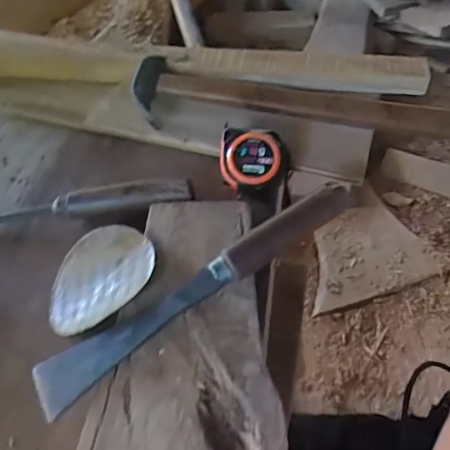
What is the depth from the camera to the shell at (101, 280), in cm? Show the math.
Opposite edges: (50, 327), (151, 241)
Actual size across the line of sight ≈ 10.7 cm
Size in pixels = √((151 - 50)² + (327 - 241)²) = 133 px
Focal length ≈ 460 px
Distance from the camera = focal length · actual size / size in pixels = 460 · 10.7 / 133 = 37.0 cm
